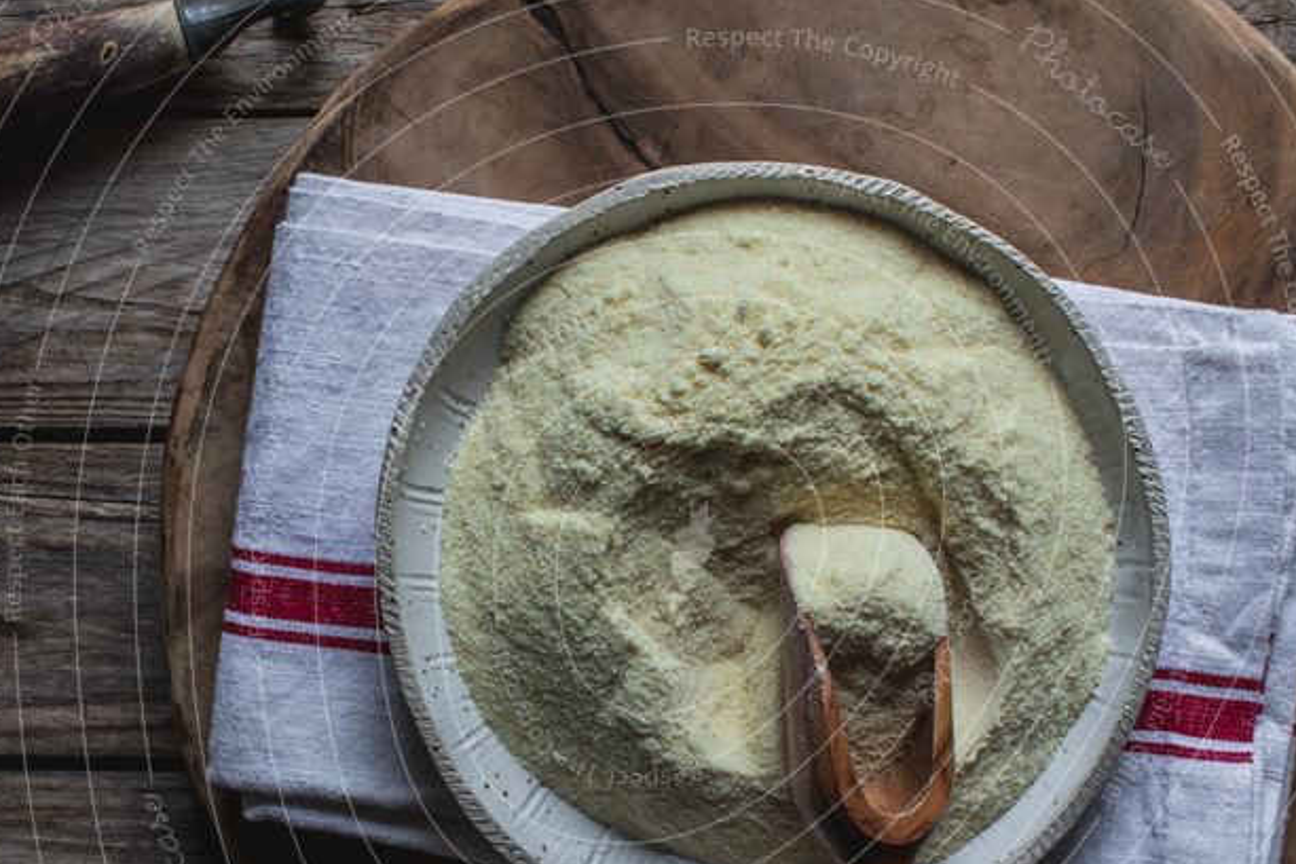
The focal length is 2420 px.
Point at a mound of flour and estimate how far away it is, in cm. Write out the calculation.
Pixel: (702, 505)
Endpoints: (449, 613), (1077, 423)
Size in the image = sqrt((1077 - 449)^2 + (613 - 423)^2) = 656 px
Physical size: about 18.1 cm
Depth = focal length * physical size / size in the image = 2420 * 18.1 / 656 = 66.8 cm
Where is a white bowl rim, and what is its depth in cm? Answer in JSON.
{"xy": [717, 193], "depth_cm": 68.2}
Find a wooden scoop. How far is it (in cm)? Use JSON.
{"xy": [869, 818], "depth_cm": 64.2}
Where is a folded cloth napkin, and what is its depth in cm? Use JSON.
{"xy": [1174, 759], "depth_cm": 72.9}
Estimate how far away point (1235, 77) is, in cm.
74.7
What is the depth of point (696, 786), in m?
0.669
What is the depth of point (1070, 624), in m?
0.684
